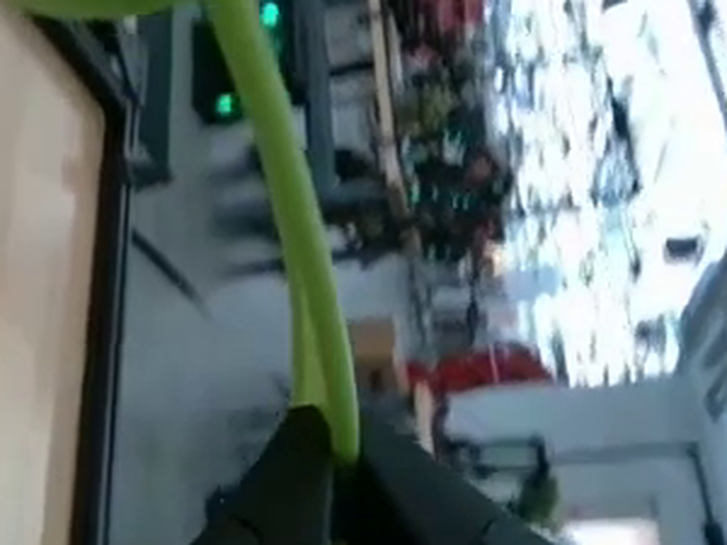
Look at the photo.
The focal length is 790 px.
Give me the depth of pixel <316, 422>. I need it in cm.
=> roughly 9.7 cm
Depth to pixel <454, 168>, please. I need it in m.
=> roughly 3.905 m
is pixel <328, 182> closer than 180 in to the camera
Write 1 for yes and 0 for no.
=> 1
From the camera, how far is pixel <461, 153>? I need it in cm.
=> roughly 392.8 cm
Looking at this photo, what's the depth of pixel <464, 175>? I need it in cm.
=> roughly 390.9 cm
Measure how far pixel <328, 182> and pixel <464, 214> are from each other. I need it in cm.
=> roughly 73.5 cm
